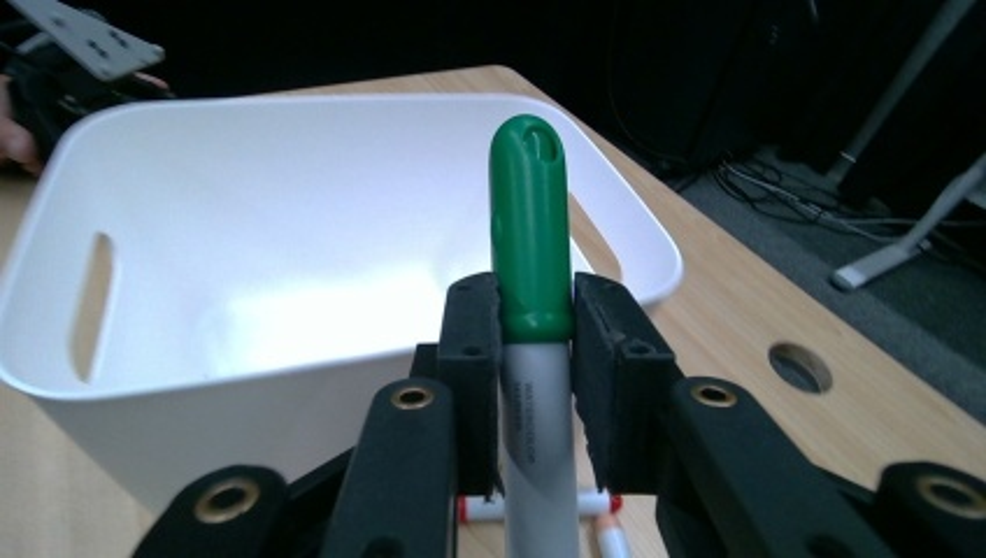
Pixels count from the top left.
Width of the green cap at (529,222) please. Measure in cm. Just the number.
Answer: 1.6
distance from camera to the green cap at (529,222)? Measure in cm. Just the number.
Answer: 10.1
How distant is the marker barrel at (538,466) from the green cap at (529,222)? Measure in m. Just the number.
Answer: 0.047
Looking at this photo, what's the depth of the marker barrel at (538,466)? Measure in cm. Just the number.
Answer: 9.4
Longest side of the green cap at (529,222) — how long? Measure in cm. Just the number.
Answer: 4.8
